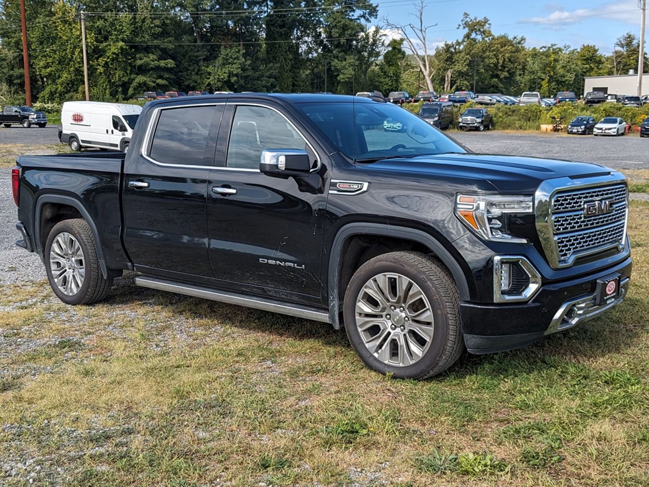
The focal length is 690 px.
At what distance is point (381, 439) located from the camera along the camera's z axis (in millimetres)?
3693

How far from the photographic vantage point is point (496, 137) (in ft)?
134

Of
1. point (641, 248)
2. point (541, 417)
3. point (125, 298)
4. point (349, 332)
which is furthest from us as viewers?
point (641, 248)

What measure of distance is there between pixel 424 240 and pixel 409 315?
0.51 meters

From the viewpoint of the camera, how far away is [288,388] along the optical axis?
14.7 ft

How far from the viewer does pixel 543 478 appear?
3.28 m

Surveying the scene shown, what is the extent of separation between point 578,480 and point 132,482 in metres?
2.13

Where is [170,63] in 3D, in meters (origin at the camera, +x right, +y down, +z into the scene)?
(-16.75, -19.55, 74.83)

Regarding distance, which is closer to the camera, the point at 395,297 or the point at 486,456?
the point at 486,456

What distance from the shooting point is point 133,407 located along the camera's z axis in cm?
420

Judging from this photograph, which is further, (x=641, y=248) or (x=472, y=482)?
(x=641, y=248)

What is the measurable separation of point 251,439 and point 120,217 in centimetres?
292

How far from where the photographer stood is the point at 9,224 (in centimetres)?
1129

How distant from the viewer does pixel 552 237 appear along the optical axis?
4.20 m

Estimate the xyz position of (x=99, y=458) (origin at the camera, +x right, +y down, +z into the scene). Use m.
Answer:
(-1.16, 1.11, 3.57)

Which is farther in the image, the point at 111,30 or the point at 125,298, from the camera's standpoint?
the point at 111,30

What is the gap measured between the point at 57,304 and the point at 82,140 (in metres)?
21.6

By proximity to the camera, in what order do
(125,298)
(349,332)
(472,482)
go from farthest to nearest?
1. (125,298)
2. (349,332)
3. (472,482)

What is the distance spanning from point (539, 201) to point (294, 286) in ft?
5.96

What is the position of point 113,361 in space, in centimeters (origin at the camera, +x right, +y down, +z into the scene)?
(-152, 86, 499)

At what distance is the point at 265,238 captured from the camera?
16.5 feet

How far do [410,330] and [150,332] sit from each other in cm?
239

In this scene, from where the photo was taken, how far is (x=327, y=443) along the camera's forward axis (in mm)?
3680
